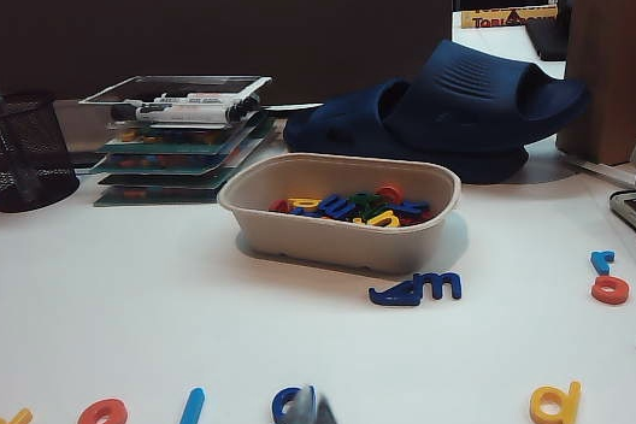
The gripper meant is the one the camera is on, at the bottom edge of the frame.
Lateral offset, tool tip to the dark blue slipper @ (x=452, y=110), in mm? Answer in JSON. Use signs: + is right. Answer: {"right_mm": 83}
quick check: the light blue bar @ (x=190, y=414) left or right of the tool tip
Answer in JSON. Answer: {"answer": "left"}
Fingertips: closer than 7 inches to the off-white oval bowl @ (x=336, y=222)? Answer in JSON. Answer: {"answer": false}
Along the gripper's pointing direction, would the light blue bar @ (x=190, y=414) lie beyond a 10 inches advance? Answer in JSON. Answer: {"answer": false}
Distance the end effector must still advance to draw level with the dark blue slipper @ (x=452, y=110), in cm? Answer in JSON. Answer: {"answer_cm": 41.0}
